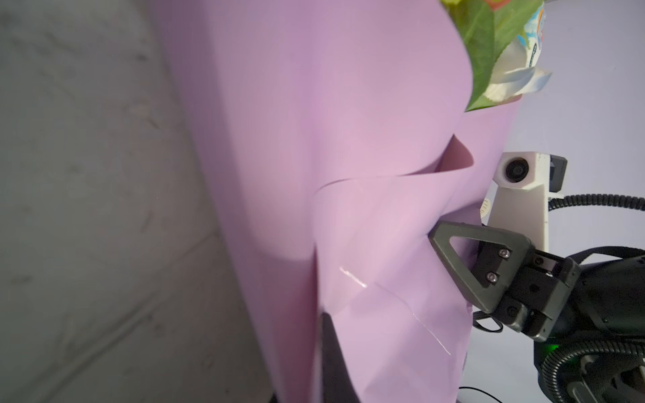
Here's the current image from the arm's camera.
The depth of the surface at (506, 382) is fifty-nine centimetres.
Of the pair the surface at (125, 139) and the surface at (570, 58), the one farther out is the surface at (570, 58).
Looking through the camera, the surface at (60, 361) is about five centimetres away.
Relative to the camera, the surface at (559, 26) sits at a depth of forty-nine centimetres.
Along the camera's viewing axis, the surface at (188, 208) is six centimetres out.
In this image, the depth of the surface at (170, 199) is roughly six centimetres.
